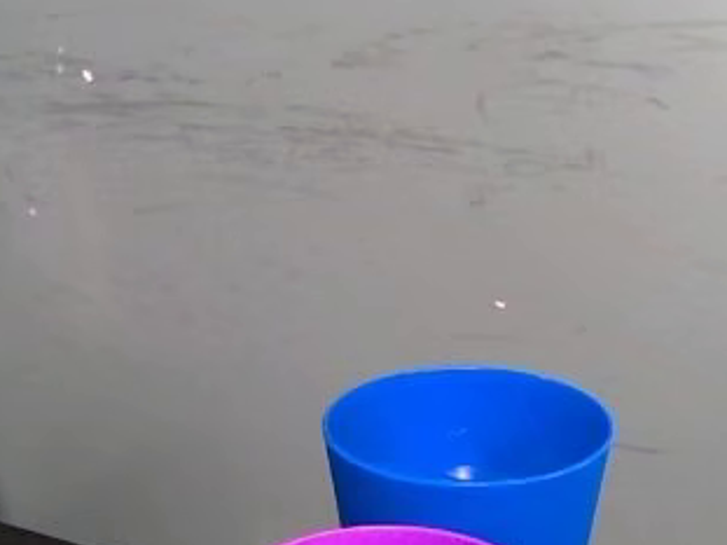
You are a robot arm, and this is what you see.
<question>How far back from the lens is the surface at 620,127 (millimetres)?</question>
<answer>534mm or so.</answer>
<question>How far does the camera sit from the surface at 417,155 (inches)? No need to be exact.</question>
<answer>23in, roughly.</answer>
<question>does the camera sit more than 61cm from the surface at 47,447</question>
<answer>Yep</answer>
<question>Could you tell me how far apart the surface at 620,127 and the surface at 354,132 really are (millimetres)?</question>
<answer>They're about 168mm apart.</answer>
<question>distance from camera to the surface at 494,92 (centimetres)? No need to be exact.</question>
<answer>56cm.</answer>
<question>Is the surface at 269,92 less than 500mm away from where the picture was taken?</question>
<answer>Nope</answer>
